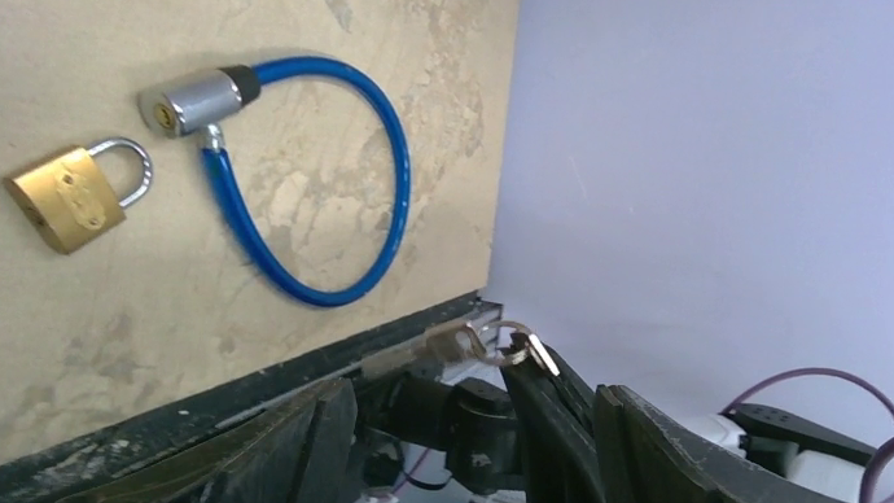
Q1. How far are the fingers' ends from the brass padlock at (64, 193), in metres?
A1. Distance is 0.203m.

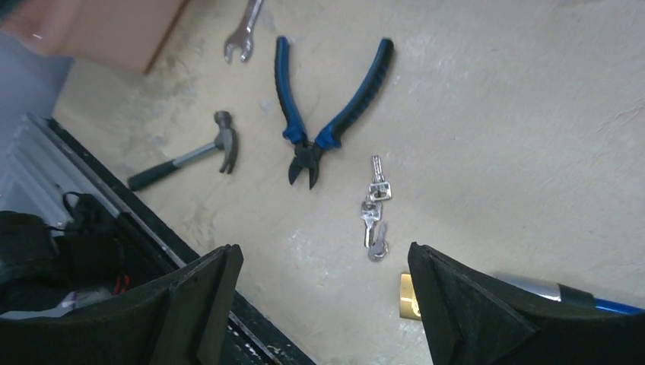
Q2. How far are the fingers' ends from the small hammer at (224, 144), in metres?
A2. Distance is 0.232m.

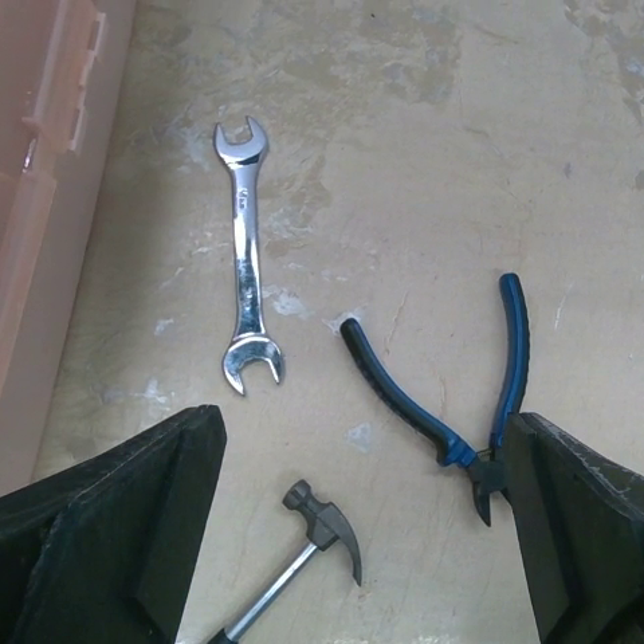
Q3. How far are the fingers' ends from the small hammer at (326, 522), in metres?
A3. Distance is 0.193m.

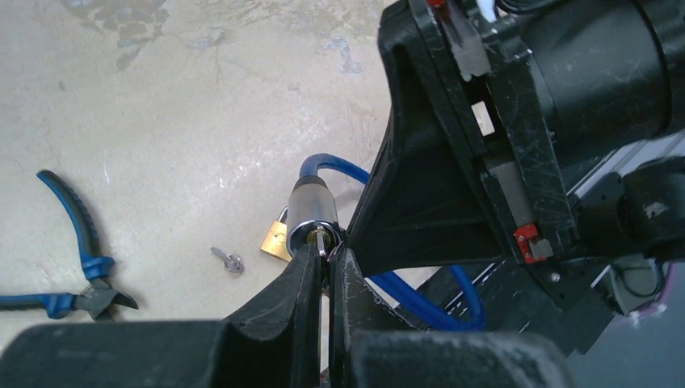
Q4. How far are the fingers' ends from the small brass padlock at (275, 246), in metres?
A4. Distance is 0.185m.

